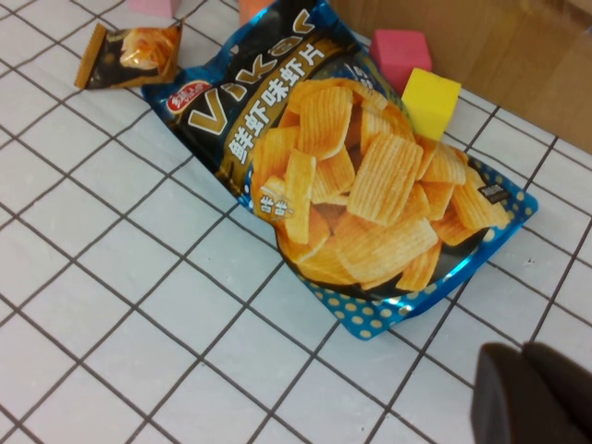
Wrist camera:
Along the viewing direction, how far away is pixel (241, 43)?
a. 385 millimetres b. 265 millimetres

a

Along the viewing direction, how far away is the blue bag at (361, 186)?
a. 92 millimetres b. 313 millimetres c. 170 millimetres d. 50 millimetres

b

Along the viewing direction, how far away is pixel (303, 420)?
a. 290 millimetres b. 457 millimetres

a

